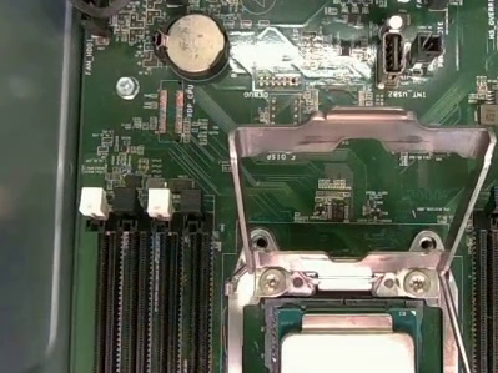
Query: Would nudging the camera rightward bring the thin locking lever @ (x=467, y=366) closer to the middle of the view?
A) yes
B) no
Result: A)
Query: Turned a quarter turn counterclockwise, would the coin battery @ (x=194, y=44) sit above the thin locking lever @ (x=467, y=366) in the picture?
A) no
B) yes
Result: A)
